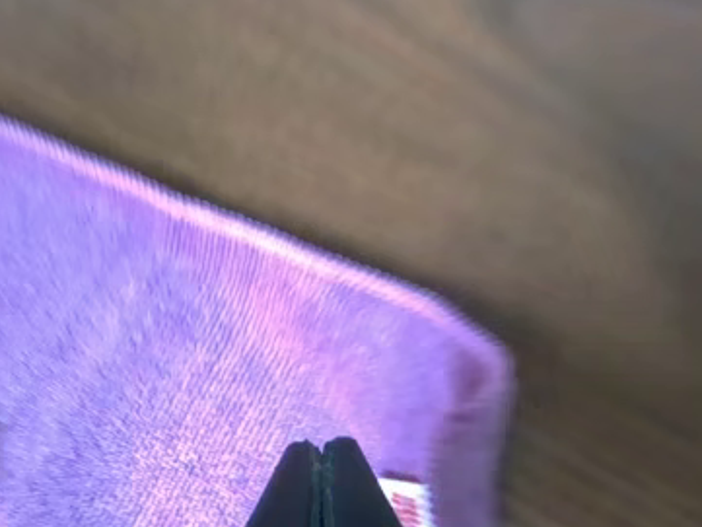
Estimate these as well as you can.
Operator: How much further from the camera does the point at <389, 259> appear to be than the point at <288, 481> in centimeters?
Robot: 12.0 centimeters.
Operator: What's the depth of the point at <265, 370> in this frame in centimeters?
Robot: 18.7 centimeters.
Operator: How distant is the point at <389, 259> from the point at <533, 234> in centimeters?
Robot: 4.7 centimeters.
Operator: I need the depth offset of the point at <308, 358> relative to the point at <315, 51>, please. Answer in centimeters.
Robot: -3.3 centimeters.
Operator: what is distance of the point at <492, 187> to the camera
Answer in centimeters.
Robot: 20.8 centimeters.
